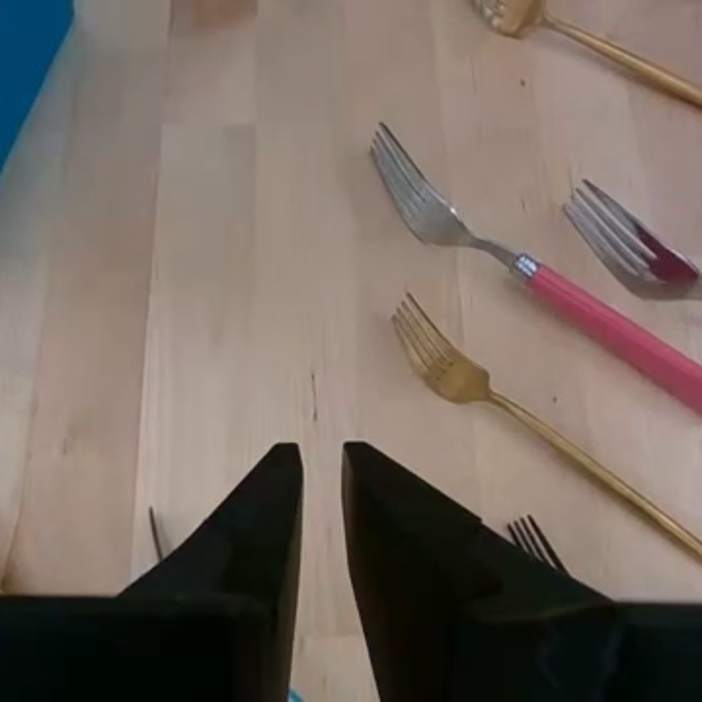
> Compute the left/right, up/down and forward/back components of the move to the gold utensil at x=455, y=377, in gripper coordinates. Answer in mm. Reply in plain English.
In the gripper frame, the offset from the fingertips to the gold utensil at x=455, y=377 is 70 mm to the right, 41 mm down and 146 mm forward.
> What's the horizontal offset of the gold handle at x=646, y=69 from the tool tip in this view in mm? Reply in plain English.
Relative to the jaws, the side-to-side position of the gold handle at x=646, y=69 is 185 mm to the right.
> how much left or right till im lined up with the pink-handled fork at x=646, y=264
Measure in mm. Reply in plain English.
Lining my fingers up with the pink-handled fork at x=646, y=264 takes a sideways move of 156 mm to the right.
